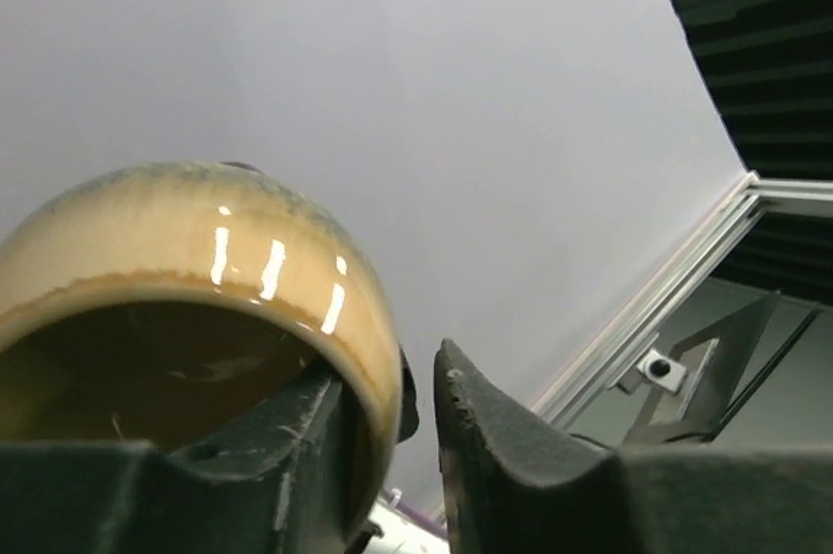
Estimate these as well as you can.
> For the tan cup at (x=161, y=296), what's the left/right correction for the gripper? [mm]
The off-center distance of the tan cup at (x=161, y=296) from the gripper centerline is 35 millimetres to the left.
